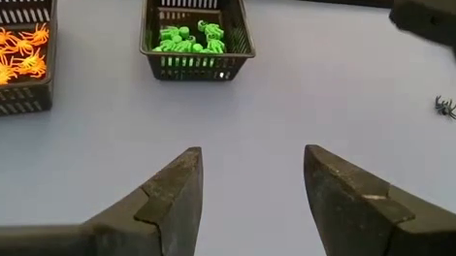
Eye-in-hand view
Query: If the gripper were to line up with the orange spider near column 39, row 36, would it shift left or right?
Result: left
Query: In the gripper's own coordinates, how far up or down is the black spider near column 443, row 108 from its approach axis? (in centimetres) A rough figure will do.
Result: 8cm down
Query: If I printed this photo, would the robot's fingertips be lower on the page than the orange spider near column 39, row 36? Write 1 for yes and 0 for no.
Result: 1
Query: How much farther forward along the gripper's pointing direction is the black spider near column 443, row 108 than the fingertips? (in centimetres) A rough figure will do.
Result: 26cm
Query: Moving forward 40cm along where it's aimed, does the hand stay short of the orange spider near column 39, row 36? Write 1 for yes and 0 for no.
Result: 0
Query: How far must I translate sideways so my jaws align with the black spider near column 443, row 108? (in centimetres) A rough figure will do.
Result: 26cm to the right
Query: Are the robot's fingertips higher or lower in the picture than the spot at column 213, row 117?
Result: lower
